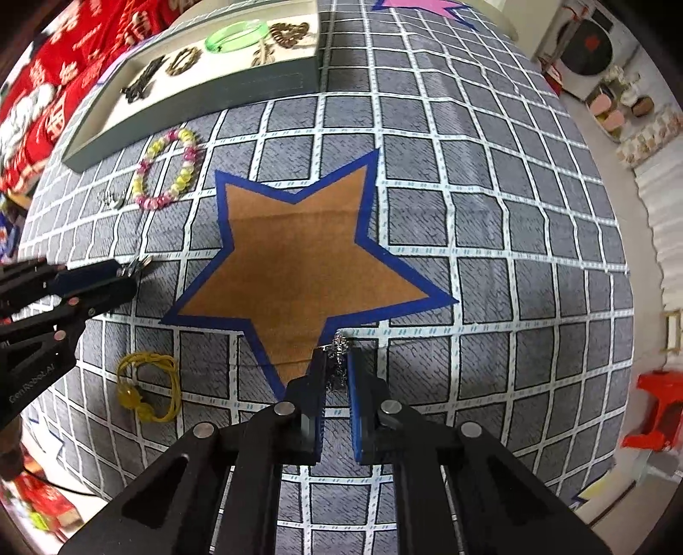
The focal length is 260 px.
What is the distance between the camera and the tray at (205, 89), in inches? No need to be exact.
The tray at (205, 89) sits about 5 in away.
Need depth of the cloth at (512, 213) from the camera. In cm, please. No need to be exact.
It's about 13 cm away.
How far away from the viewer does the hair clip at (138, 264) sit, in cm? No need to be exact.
It's roughly 14 cm from the lens.
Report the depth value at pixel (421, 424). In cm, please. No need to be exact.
7 cm, roughly.
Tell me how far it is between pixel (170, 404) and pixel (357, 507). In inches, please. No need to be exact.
Roughly 5 in in a straight line.
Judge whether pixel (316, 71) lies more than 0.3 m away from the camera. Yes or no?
No
